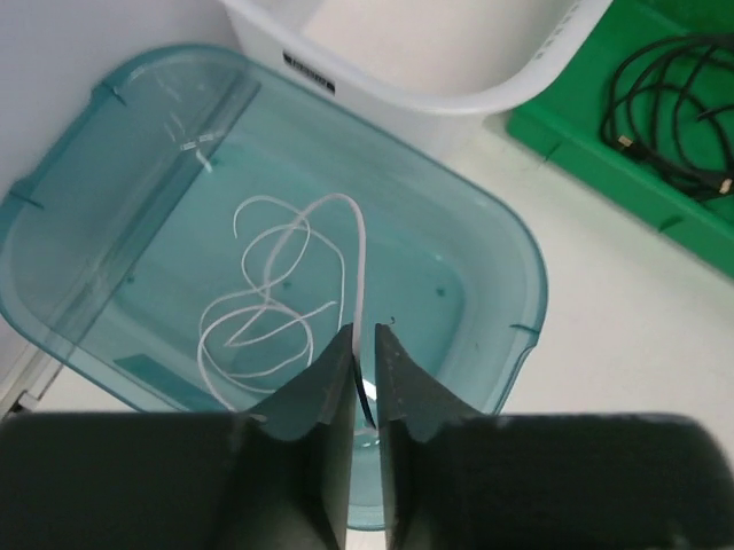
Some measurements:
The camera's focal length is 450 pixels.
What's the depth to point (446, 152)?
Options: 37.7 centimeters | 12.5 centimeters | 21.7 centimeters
37.7 centimeters
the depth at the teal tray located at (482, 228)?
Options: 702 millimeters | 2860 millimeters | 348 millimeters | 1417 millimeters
348 millimeters
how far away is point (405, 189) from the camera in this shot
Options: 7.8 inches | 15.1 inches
15.1 inches
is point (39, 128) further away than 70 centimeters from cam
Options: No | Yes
No
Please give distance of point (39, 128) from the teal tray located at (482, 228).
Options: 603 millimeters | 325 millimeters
325 millimeters
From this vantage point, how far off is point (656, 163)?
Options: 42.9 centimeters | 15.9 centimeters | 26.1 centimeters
42.9 centimeters
